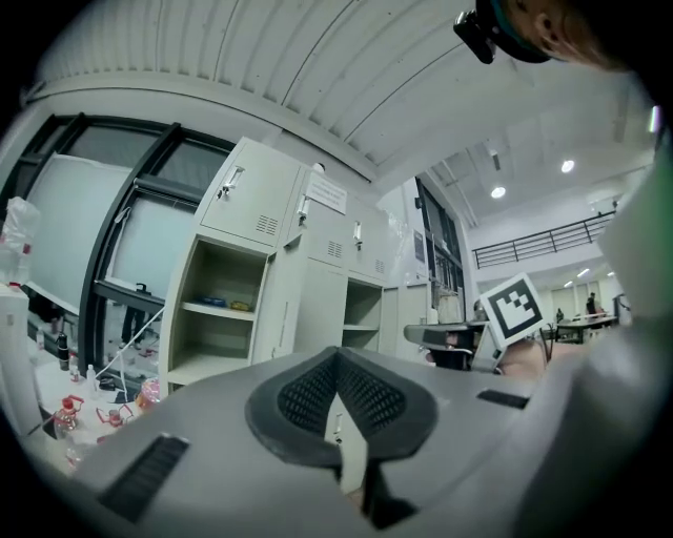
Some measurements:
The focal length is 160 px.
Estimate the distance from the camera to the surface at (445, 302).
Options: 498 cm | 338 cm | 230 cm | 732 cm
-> 230 cm
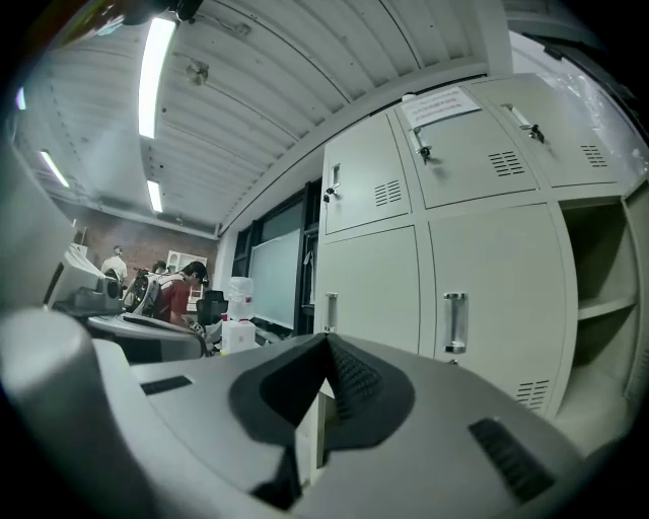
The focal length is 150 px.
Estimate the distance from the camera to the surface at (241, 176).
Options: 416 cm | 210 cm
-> 210 cm
